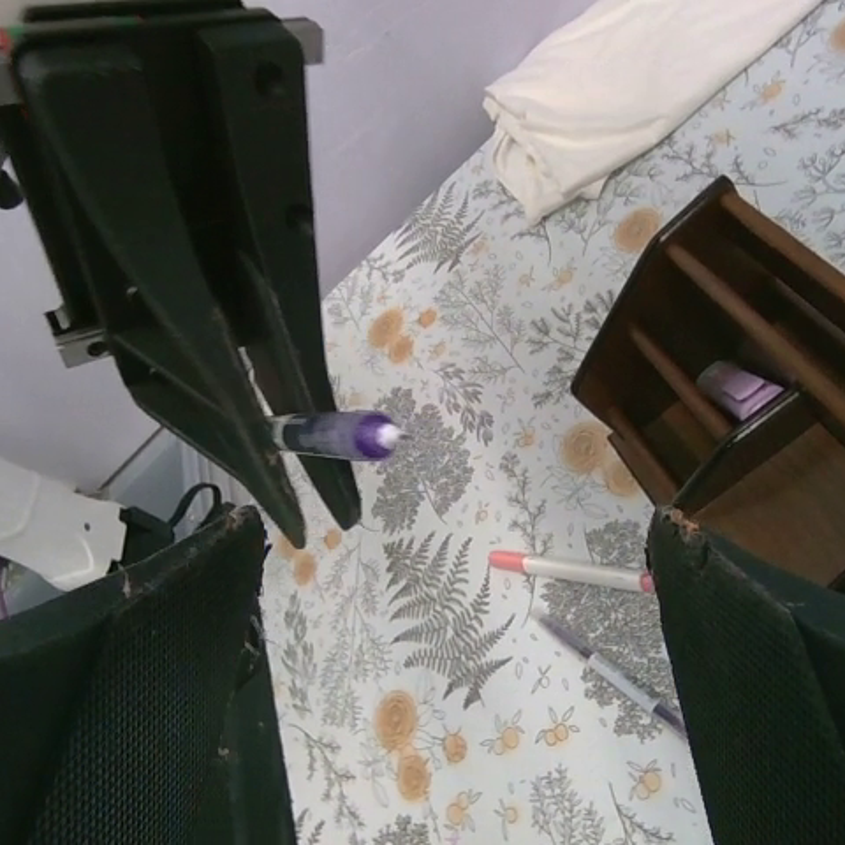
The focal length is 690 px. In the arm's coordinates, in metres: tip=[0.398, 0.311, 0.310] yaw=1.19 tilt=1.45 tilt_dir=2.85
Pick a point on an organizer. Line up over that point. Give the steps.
Organizer: at (638, 317)
Going straight down, the gripper lands at: (455, 519)
Offset right in the image: about -0.009 m (as if seen from straight overhead; perspective puts the point's pixel right of the landing spot)
Offset up in the image: about 0.185 m
Image right, in the arm's axes = (cos(yaw), sin(yaw)) = (cos(1.19), sin(1.19)) = (0.372, 0.928)
Image up, in the arm's axes = (-sin(yaw), cos(yaw)) = (-0.928, 0.372)
Move = offset right * image right + offset up * image up = -0.009 * (0.372, 0.928) + 0.185 * (-0.928, 0.372) = (-0.175, 0.060) m
Goal = tip + move = (0.398, 0.311) + (-0.175, 0.060) = (0.223, 0.371) m
Length of the move = sqrt((-0.175)^2 + 0.060^2) = 0.185 m
Lined up before moving (within 0.02 m)? 0.185 >= 0.02, so no
